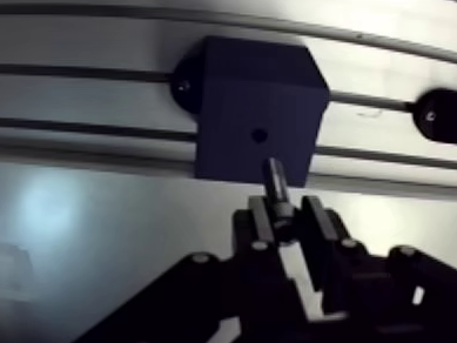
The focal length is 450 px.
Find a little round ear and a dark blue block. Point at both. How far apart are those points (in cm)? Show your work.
Little round ear: pixel (182, 85), depth ≈ 32.0 cm
Dark blue block: pixel (255, 92), depth ≈ 25.9 cm
Gap across the image ≈ 4.8 cm
Depth gap = 32.0 − 25.9 = 6.1 cm
Distance = √(gap across the image² + depth gap²) = √(4.8² + 6.1²) = 7.8 cm
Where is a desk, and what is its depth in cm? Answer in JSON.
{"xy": [61, 18], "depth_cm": 30.2}
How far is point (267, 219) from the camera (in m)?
0.157
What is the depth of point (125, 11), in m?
0.304
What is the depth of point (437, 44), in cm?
30.1
